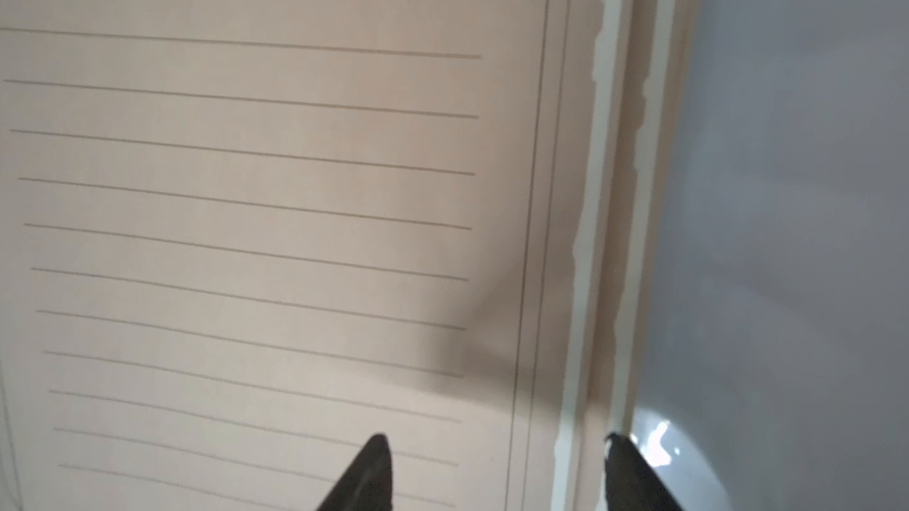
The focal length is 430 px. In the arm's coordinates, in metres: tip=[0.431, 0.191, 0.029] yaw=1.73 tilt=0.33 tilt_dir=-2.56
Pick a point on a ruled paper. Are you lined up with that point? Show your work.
Ruled paper: pixel (262, 38)
Where the gripper would land: (504, 421)
Error right in the picture ≈ -0.055 m
Error up in the picture ≈ 0.085 m
Picture right, in the arm's axes = (cos(yaw), sin(yaw)) = (cos(1.73), sin(1.73)) = (-0.159, 0.987)
Picture up, in the arm's axes = (-sin(yaw), cos(yaw)) = (-0.987, -0.159)
Move = error right * picture right + error up * picture up = -0.055 * (-0.159, 0.987) + 0.085 * (-0.987, -0.159) = (-0.075, -0.068) m
Goal = tip + move = (0.431, 0.191) + (-0.075, -0.068) = (0.356, 0.123) m
Length of the move = sqrt((-0.075)^2 + (-0.068)^2) = 0.101 m
Lined up (within 0.02 m)? 0.101 >= 0.02, so no
